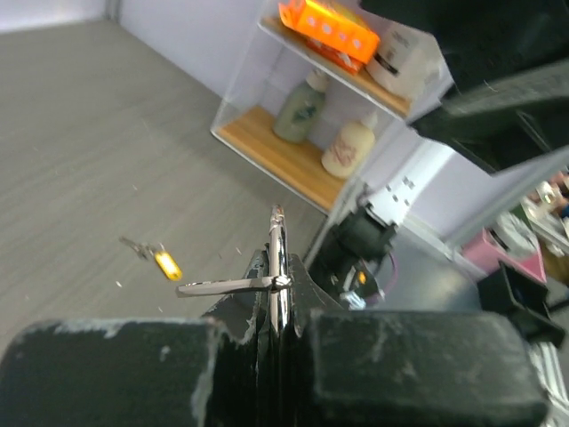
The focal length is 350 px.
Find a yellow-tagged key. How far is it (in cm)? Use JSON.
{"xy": [164, 260], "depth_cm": 49.1}
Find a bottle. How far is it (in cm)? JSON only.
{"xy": [299, 113], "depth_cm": 75.6}
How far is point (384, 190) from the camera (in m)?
0.520
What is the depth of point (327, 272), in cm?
60.7
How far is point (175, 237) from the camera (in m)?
0.528
